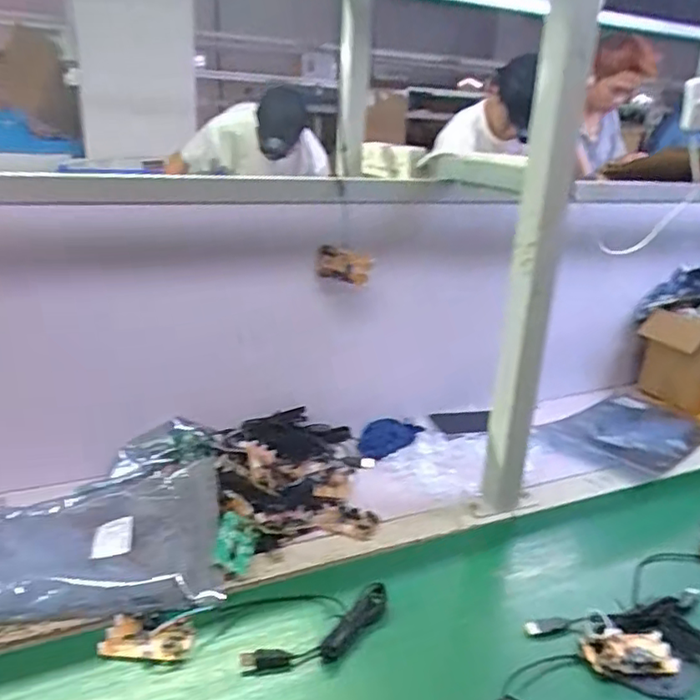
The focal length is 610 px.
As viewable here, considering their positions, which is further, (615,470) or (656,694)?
(615,470)

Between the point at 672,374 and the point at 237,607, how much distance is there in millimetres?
982

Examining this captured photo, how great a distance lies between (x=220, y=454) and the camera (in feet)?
2.674

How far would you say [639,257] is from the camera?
4.054 ft

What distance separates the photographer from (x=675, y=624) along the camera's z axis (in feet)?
2.034

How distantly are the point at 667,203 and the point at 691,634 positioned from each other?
0.886m

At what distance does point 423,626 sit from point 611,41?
8.310 ft

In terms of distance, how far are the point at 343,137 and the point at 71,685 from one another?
1051 millimetres

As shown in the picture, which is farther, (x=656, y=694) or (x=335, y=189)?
(x=335, y=189)

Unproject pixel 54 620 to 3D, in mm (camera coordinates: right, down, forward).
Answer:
(-291, 266, 603)

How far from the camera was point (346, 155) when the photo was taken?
1192mm

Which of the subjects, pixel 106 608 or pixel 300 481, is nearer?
pixel 106 608

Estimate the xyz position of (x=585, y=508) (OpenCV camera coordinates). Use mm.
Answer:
(328, 221, 855)

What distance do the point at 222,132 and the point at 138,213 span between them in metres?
2.034

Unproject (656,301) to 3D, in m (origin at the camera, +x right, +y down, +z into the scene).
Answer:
(0.627, -0.100, 1.251)

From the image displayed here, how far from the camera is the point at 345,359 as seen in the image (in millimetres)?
988

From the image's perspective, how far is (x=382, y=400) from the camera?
41.63 inches

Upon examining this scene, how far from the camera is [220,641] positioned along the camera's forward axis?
58.6cm

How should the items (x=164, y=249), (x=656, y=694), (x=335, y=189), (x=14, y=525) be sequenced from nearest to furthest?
(x=656, y=694), (x=14, y=525), (x=164, y=249), (x=335, y=189)

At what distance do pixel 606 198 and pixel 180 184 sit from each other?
779 millimetres

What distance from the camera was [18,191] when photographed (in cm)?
75.5

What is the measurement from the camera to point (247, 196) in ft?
2.768

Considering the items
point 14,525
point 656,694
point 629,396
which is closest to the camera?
point 656,694
